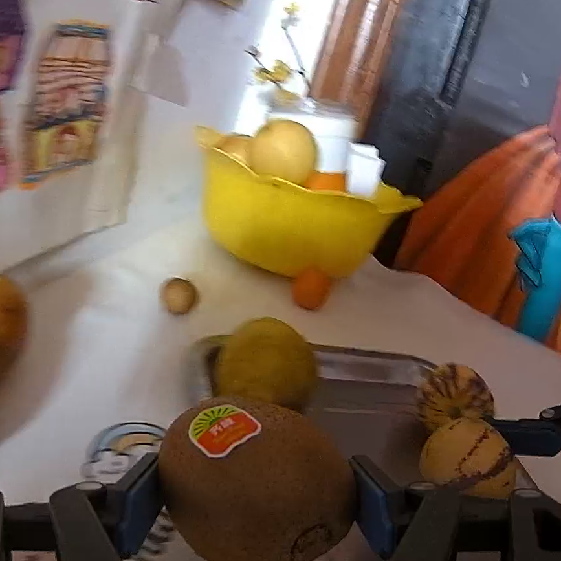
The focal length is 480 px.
**Question:** In the wrist camera's frame, what's the left/right, up/down and forward/back translation from the brown kiwi at (267, 508) to the yellow bowl at (285, 228)? (Unit: inches) A rough figure will do.
**Answer:** Right 1 inch, up 5 inches, forward 10 inches.

**Question:** Would you say the brown kiwi is wider than 4.6 inches? (yes/no)
**Answer:** No.

